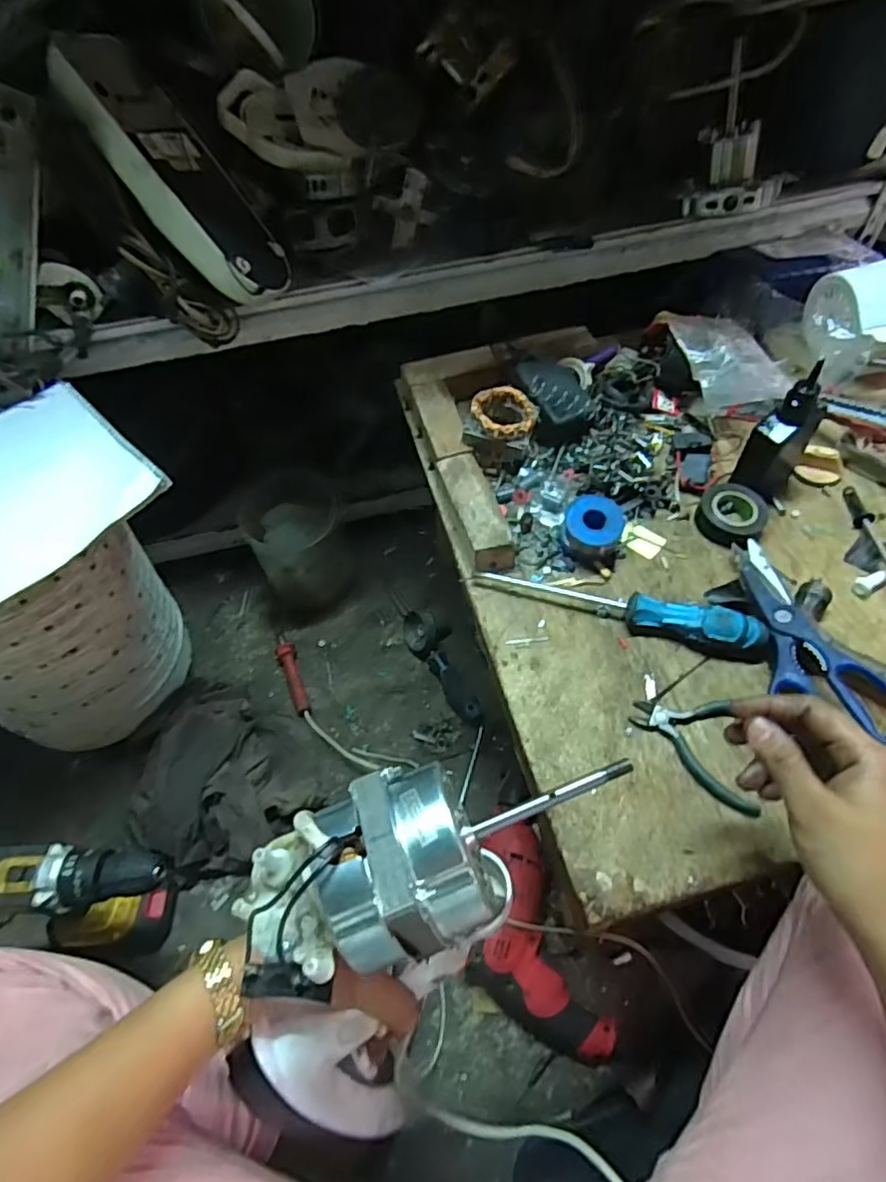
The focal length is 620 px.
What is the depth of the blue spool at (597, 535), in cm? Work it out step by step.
Edges: (593, 494), (593, 567)
Real size ≈ 6.8 cm
Size in the image = 567 − 494 = 73 px
Depth = focal length × real size / size in the image = 620 × 6.8 / 73 = 57.8 cm
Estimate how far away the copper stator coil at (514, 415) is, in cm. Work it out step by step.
Edges: (469, 412), (538, 412)
Real size ≈ 7.0 cm
Size in the image = 538 − 469 = 69 px
Depth = focal length × real size / size in the image = 620 × 7.0 / 69 = 62.9 cm
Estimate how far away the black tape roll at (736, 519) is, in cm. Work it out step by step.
Edges: (694, 515), (768, 515)
Real size ≈ 7.1 cm
Size in the image = 768 − 694 = 74 px
Depth = focal length × real size / size in the image = 620 × 7.1 / 74 = 59.5 cm
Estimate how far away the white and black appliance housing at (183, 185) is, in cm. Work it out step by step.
Edges: (65, 34), (265, 298)
Real size ≈ 32.9 cm
Size in the image = √((265 − 65)² + (298 − 34)²) = 331 px
Depth = focal length × real size / size in the image = 620 × 32.9 / 331 = 61.6 cm
